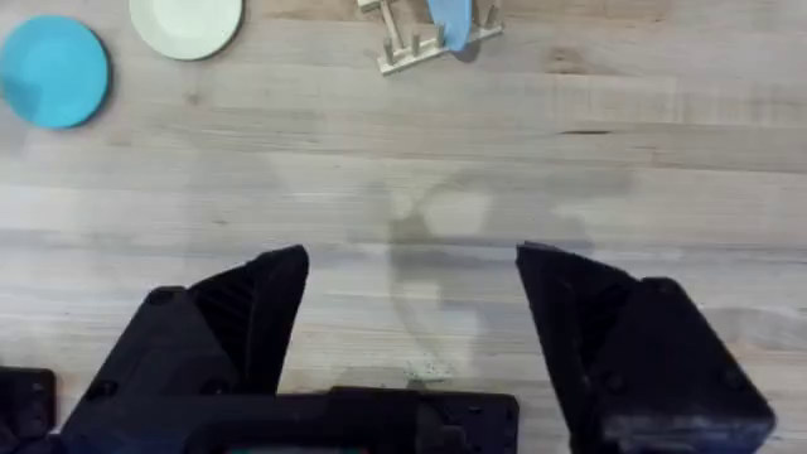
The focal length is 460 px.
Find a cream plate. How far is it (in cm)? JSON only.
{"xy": [185, 27], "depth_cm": 47.0}
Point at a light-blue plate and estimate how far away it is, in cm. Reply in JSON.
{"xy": [54, 63], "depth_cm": 47.6}
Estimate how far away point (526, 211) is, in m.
0.48
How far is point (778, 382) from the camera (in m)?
0.48
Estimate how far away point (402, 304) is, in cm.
48.4
